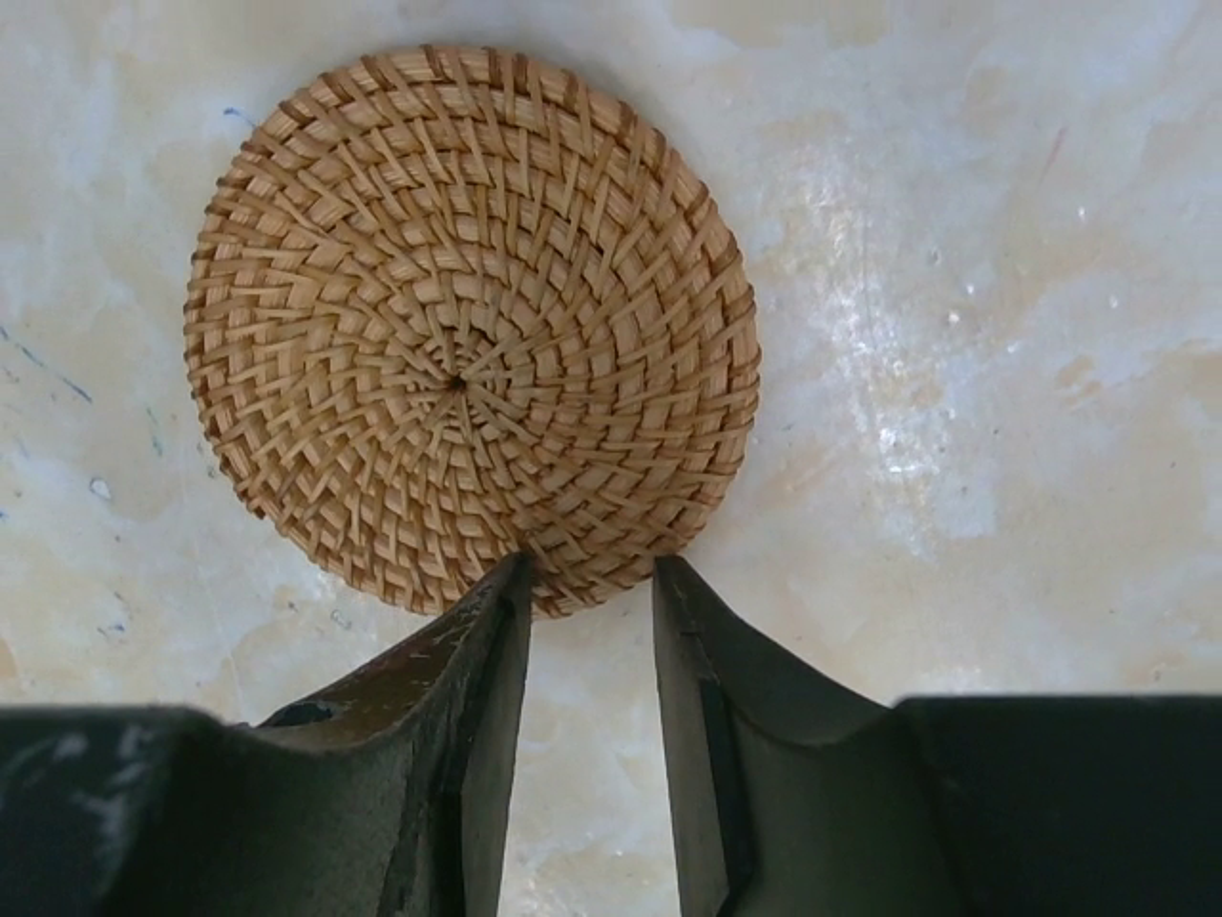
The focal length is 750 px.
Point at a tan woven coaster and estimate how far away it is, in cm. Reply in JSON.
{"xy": [472, 348], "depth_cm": 13.7}
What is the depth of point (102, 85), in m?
0.129
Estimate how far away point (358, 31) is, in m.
0.124
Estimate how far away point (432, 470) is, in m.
0.145
